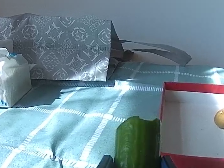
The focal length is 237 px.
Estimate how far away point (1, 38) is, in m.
0.427
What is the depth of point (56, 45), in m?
0.443
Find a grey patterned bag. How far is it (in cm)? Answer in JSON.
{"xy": [56, 50], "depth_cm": 44.4}
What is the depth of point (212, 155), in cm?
26.3
